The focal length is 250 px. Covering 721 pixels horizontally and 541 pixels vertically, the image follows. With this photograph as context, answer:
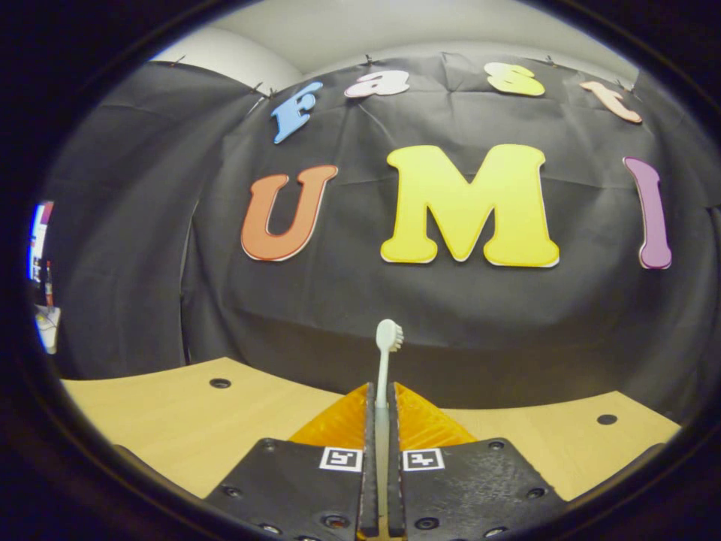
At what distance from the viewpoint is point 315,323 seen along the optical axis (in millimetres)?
541

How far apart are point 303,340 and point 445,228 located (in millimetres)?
432

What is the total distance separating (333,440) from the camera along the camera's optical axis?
0.252 ft

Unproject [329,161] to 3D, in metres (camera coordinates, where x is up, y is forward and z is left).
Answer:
(0.348, 0.621, 0.096)

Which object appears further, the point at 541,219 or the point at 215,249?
the point at 215,249

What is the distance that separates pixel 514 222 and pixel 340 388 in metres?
0.560

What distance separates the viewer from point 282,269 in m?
0.610

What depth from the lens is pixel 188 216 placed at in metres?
0.738

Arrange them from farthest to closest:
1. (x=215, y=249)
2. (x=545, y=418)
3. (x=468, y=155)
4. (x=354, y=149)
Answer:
(x=215, y=249)
(x=354, y=149)
(x=468, y=155)
(x=545, y=418)

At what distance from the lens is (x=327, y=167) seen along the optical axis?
2.021 feet

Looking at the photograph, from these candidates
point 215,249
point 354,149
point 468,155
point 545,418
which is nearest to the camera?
point 545,418

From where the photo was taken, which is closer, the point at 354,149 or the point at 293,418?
the point at 293,418

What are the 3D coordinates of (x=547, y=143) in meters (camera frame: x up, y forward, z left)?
(0.352, 0.361, -0.427)

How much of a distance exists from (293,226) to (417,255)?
0.347 meters

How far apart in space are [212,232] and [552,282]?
97.8 cm

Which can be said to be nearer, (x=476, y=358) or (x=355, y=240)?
(x=476, y=358)

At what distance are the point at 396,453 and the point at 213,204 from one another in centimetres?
96.2

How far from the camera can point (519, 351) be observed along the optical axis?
359 mm

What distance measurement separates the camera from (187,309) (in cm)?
71.6

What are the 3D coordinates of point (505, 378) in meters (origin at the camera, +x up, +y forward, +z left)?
(-0.242, 0.367, -0.280)

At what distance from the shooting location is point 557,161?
34.6 centimetres

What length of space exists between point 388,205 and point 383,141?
22.4 centimetres

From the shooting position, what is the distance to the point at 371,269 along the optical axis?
20.06 inches
